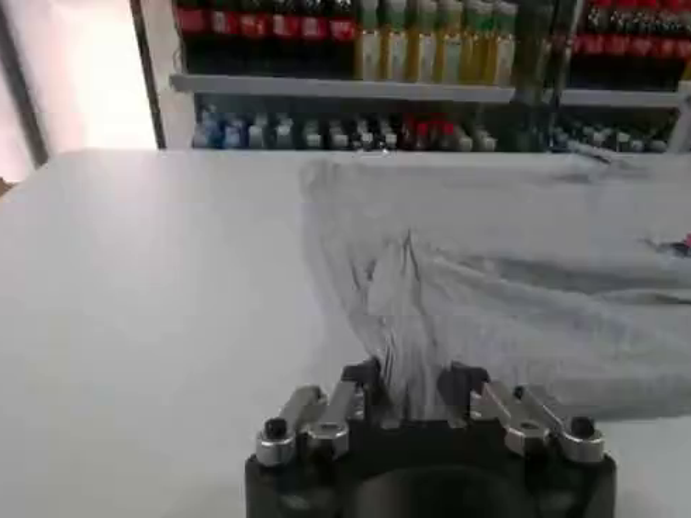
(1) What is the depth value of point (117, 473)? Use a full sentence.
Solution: From the viewpoint of this photo, point (117, 473) is 18.6 centimetres away.
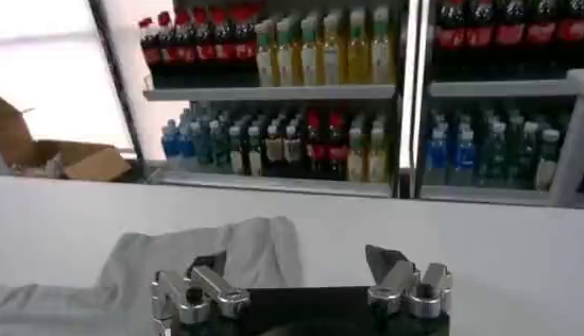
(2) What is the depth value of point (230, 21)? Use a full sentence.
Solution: From the viewpoint of this photo, point (230, 21) is 114.7 centimetres away.
